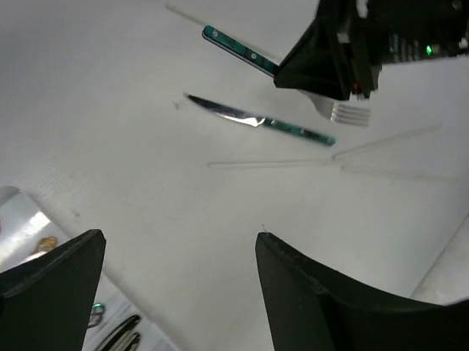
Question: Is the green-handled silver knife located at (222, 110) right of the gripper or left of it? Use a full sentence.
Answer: Horizontally, the green-handled silver knife located at (222, 110) is offset from the gripper to the right.

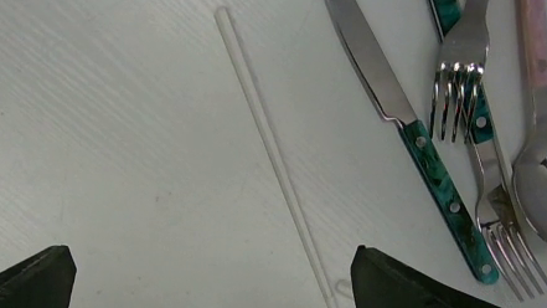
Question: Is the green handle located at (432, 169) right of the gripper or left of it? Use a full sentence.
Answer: Horizontally, the green handle located at (432, 169) is offset from the gripper to the right.

